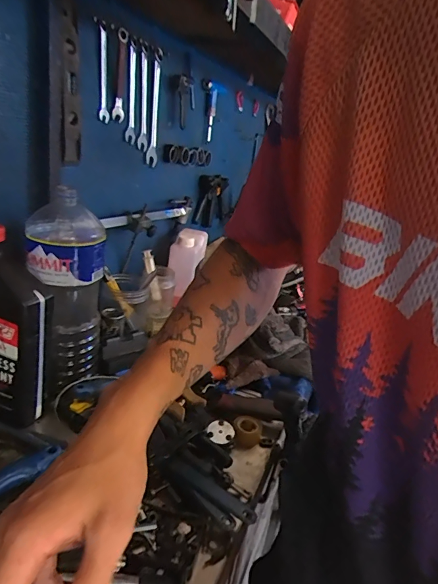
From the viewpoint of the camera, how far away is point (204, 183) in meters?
1.081

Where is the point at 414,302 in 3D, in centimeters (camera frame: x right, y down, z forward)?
(11.5, 0.6, 22.9)

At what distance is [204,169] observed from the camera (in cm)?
106.4

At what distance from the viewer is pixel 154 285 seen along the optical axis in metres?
0.827

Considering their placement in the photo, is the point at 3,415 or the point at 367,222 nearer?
the point at 367,222

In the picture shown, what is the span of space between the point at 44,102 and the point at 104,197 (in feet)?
0.704

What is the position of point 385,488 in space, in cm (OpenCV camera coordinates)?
(11.6, 13.7, 27.0)

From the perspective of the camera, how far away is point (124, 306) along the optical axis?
2.497ft

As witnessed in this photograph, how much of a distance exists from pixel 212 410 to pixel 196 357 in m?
0.262

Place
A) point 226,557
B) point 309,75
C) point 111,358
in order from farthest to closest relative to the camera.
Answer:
point 111,358 → point 226,557 → point 309,75

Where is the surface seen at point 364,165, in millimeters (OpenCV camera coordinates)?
(89, -77, 239)

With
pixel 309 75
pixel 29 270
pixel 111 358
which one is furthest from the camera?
pixel 111 358

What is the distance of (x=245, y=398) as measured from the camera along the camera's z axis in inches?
23.78

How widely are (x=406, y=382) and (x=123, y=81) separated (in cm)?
68.5

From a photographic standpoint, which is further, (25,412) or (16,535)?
(25,412)

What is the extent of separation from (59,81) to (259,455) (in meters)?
0.591

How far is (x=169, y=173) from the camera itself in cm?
91.7

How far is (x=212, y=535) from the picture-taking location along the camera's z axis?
41.4cm

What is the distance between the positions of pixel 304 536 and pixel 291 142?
1.231 ft

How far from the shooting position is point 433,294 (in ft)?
0.714

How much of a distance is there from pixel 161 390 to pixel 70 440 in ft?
0.979

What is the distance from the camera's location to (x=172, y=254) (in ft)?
2.968
